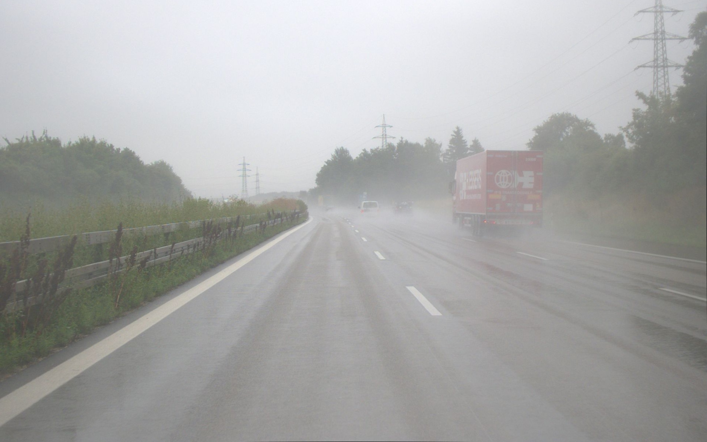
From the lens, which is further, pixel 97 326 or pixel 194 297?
pixel 194 297

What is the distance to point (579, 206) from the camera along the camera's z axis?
56.1 m

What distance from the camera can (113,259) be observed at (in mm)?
19385

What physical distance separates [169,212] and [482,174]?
3029cm

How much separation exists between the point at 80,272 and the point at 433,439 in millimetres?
7941

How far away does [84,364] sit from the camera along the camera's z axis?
1196cm

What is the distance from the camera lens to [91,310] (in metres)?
15.2

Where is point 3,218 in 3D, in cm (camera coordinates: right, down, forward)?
(-423, 2, 1535)

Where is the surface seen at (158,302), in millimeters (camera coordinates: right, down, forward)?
(-2991, 1334, 19610)

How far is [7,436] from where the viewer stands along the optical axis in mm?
8295

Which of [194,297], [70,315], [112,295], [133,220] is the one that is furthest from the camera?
[133,220]

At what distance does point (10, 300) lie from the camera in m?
11.0

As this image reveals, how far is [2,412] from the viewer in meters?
9.24

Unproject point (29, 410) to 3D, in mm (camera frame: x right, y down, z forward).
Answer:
(-2387, 1432, 9360)

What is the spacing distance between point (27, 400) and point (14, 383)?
29.3 inches

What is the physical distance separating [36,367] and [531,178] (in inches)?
1808

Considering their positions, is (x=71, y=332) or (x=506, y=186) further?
(x=506, y=186)

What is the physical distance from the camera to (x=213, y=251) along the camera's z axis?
28865 millimetres

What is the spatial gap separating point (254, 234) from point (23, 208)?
1105 inches

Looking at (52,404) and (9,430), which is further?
(52,404)

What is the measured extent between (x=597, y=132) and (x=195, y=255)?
3350 cm

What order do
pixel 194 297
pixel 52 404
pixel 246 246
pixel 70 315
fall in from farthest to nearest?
pixel 246 246, pixel 194 297, pixel 70 315, pixel 52 404

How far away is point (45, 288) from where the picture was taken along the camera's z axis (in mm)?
12597
